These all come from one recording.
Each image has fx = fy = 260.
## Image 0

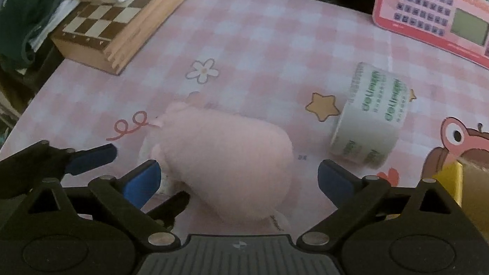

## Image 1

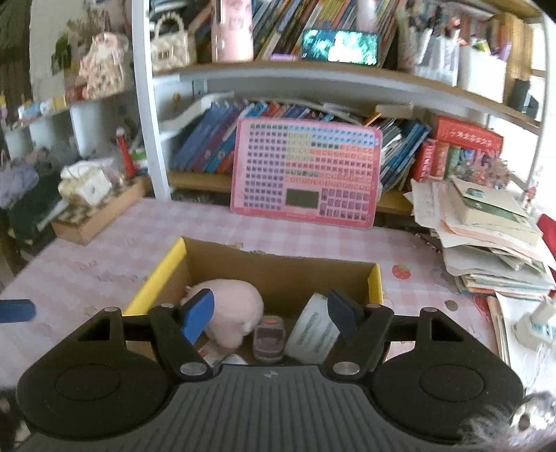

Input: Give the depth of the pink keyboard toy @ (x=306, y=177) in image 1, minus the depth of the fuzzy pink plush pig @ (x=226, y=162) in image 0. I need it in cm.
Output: 37.5 cm
